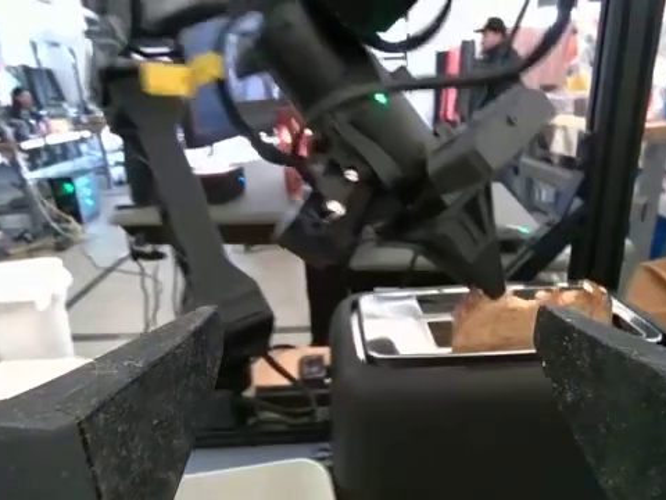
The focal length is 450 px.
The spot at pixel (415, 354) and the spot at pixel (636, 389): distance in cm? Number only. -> 19.7
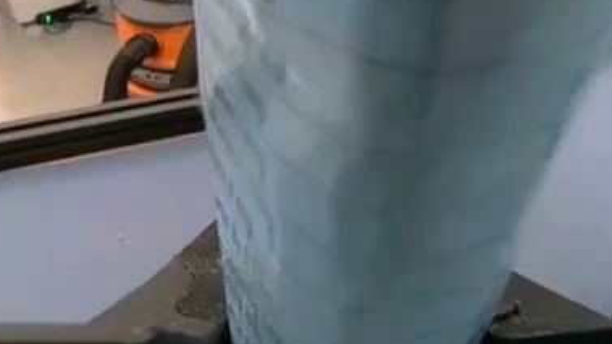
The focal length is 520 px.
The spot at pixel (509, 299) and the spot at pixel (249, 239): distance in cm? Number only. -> 3.2
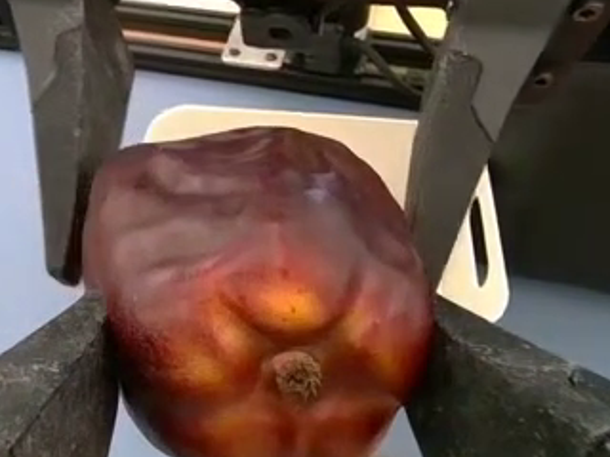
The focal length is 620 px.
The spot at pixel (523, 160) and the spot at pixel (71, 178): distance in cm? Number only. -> 26.5
